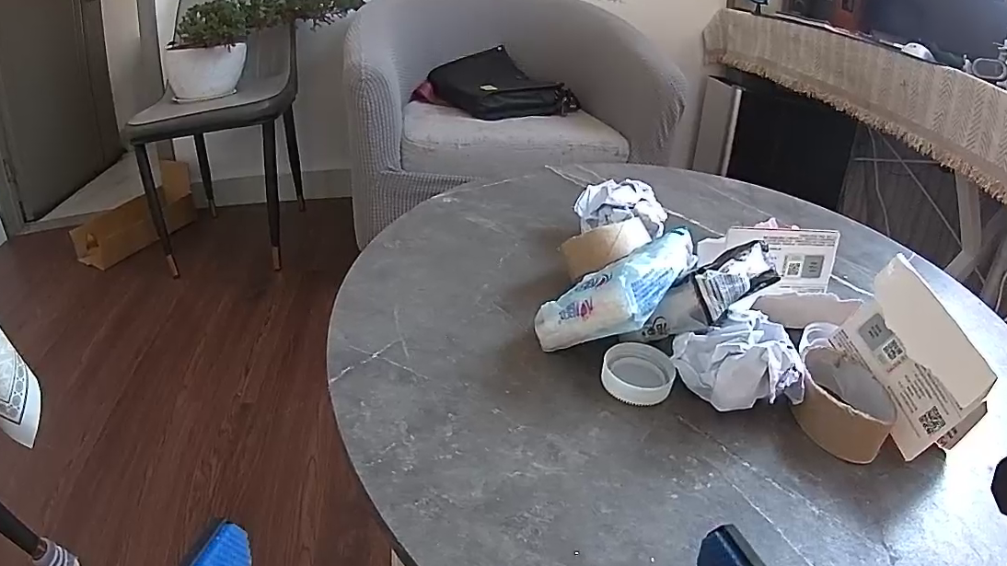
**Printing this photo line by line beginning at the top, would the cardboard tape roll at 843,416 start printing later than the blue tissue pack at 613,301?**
yes

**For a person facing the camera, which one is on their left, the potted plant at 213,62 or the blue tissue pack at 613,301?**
the blue tissue pack

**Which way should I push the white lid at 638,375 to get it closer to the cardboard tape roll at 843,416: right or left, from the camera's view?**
right

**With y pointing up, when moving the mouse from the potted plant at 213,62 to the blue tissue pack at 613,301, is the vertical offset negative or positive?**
negative

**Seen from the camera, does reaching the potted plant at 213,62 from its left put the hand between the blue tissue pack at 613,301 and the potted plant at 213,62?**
no

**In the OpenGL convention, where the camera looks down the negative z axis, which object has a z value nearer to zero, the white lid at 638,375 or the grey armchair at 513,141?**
the white lid

